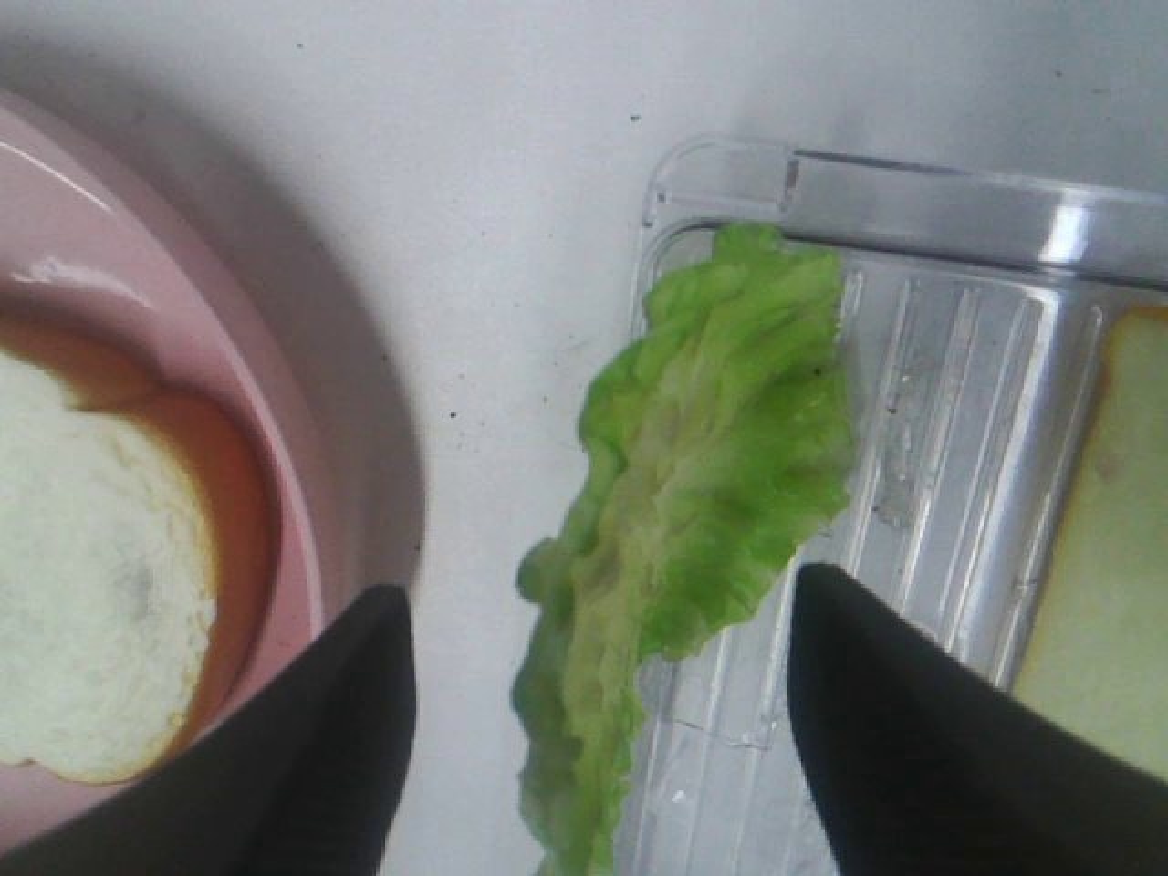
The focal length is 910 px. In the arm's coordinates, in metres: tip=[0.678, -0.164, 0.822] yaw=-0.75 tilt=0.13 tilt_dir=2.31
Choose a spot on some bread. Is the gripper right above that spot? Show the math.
Bread: at (135, 506)
Going straight down, the gripper lands at: (586, 636)
Gap right in the image ~ -0.097 m
Gap up in the image ~ -0.014 m, ignoring height (the point only appears above the landing spot because of the viewpoint)
Image right, in the arm's axes = (cos(yaw), sin(yaw)) = (cos(-0.75), sin(-0.75)) = (0.732, -0.682)
Image up, in the arm's axes = (-sin(yaw), cos(yaw)) = (0.682, 0.732)
Move = gap right * image right + gap up * image up = -0.097 * (0.732, -0.682) + (-0.014) * (0.682, 0.732) = (-0.081, 0.056) m
New position = tip + move = (0.678, -0.164) + (-0.081, 0.056) = (0.597, -0.108) m
Length of the move = sqrt((-0.081)**2 + 0.056**2) = 0.098 m
Lined up (within 0.02 m)? 0.098 >= 0.02, so no
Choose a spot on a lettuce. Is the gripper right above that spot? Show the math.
Lettuce: at (716, 427)
Going straight down, the gripper lands at: (586, 636)
Gap right in the image ~ 0.019 m
Gap up in the image ~ 0.006 m
Image right, in the arm's axes = (cos(yaw), sin(yaw)) = (cos(-0.75), sin(-0.75)) = (0.732, -0.682)
Image up, in the arm's axes = (-sin(yaw), cos(yaw)) = (0.682, 0.732)
Move = gap right * image right + gap up * image up = 0.019 * (0.732, -0.682) + 0.006 * (0.682, 0.732) = (0.018, -0.009) m
New position = tip + move = (0.678, -0.164) + (0.018, -0.009) = (0.696, -0.173) m
Length of the move = sqrt(0.018**2 + (-0.009)**2) = 0.02012 m
Lined up (within 0.02 m)? 0.02012 >= 0.02, so no
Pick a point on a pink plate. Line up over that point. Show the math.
Pink plate: at (95, 254)
Going straight down, the gripper lands at: (586, 636)
Gap right in the image ~ -0.112 m
Gap up in the image ~ 0.032 m
Image right, in the arm's axes = (cos(yaw), sin(yaw)) = (cos(-0.75), sin(-0.75)) = (0.732, -0.682)
Image up, in the arm's axes = (-sin(yaw), cos(yaw)) = (0.682, 0.732)
Move = gap right * image right + gap up * image up = -0.112 * (0.732, -0.682) + 0.032 * (0.682, 0.732) = (-0.060, 0.100) m
New position = tip + move = (0.678, -0.164) + (-0.060, 0.100) = (0.618, -0.064) m
Length of the move = sqrt((-0.060)**2 + 0.100**2) = 0.117 m
Already lined up (within 0.02 m)? 0.117 >= 0.02, so no
